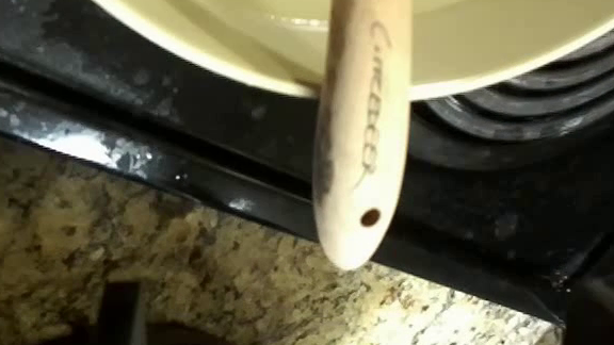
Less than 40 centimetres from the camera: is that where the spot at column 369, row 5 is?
yes
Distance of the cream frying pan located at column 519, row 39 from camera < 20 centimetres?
no
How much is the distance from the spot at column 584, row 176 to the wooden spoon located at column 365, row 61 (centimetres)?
24.7 centimetres
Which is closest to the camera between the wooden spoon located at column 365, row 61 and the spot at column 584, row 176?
the wooden spoon located at column 365, row 61
